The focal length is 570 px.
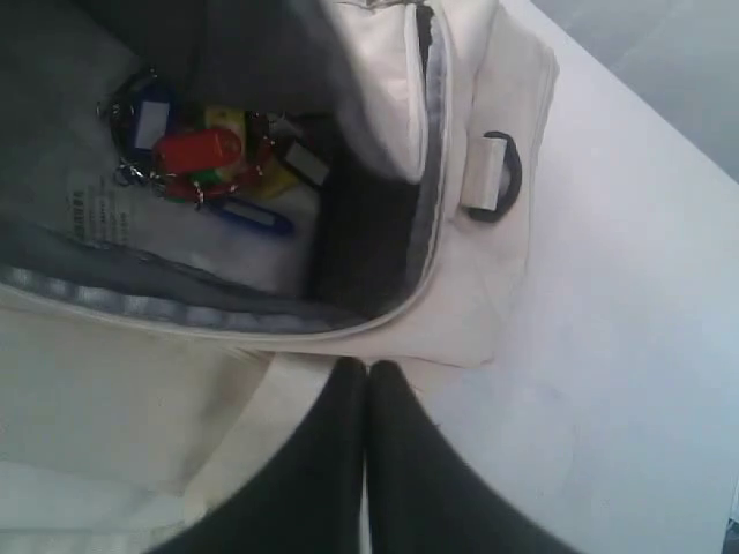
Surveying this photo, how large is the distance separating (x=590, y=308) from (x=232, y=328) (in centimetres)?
36.7

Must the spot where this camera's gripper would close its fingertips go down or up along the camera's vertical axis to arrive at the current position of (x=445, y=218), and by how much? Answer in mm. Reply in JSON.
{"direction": "up", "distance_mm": 50}

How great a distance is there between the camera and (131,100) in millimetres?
312

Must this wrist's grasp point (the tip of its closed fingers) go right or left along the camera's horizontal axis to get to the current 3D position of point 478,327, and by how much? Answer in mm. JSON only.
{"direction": "right", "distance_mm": 54}

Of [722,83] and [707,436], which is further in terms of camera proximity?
[722,83]

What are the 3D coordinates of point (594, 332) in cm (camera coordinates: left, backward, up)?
(-19.1, -48.5, -6.7)

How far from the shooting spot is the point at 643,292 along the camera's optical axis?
20.47 inches

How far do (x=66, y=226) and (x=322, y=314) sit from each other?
14.1cm

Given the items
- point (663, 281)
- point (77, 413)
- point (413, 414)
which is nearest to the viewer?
point (413, 414)

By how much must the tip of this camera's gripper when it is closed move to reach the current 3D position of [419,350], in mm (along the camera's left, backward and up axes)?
(-24, -142, -13)

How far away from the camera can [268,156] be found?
0.332m

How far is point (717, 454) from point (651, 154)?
28.9 cm

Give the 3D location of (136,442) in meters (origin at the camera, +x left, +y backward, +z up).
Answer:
(0.110, -0.272, -0.090)

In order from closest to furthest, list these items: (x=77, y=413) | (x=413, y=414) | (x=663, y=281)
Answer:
(x=413, y=414), (x=77, y=413), (x=663, y=281)

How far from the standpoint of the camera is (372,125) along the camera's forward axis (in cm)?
28.6

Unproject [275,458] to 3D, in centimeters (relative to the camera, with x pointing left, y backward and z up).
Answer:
(1.3, -7.9, -2.8)

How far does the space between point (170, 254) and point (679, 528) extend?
0.439 meters

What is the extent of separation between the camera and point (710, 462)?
0.485 metres

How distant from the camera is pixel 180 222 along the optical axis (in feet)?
1.011

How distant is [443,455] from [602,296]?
461mm

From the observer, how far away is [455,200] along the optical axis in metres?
0.305

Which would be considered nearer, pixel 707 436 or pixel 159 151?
pixel 159 151

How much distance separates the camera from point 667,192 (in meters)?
0.575

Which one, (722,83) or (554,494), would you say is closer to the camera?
(554,494)

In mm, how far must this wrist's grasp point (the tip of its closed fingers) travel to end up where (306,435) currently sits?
36

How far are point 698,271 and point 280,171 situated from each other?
1.426ft

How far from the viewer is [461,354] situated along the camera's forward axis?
0.274 m
